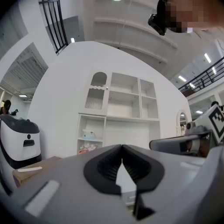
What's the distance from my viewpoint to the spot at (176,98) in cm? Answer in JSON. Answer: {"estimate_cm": 124.0}
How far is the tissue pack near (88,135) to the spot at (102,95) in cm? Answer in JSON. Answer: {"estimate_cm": 46.4}
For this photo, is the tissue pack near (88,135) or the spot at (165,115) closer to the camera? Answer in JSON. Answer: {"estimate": "tissue pack near (88,135)"}
